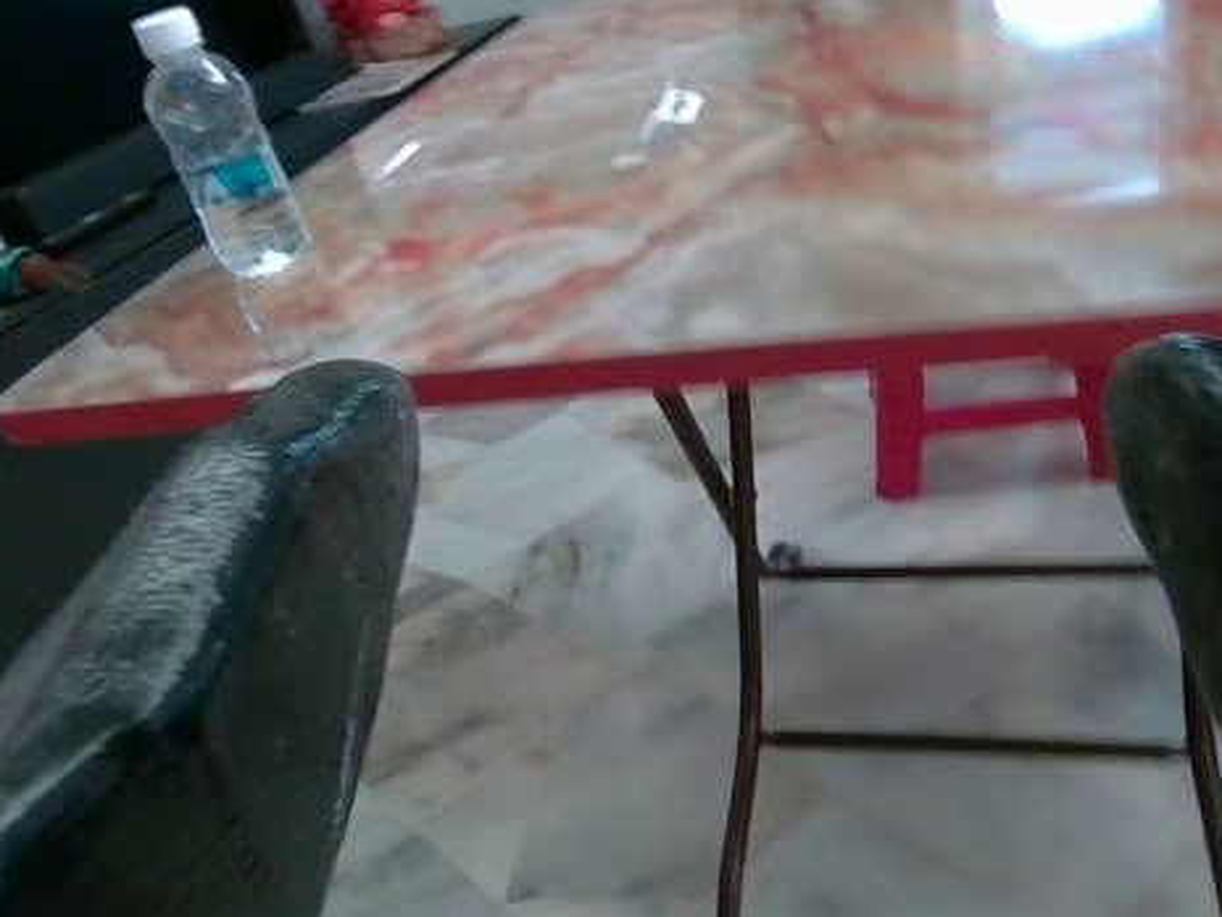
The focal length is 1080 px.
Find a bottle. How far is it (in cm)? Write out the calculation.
Pixel: (198, 101)
Edge pixels: (176, 162), (259, 122)
Size in the image = sqrt((259 - 176)^2 + (162 - 122)^2) = 92 px
Real size ≈ 4.8 cm
Distance = focal length * real size / size in the image = 1080 * 4.8 / 92 = 56.3 cm
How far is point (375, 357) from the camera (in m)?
0.432
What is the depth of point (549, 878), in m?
1.067
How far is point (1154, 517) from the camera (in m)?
0.092
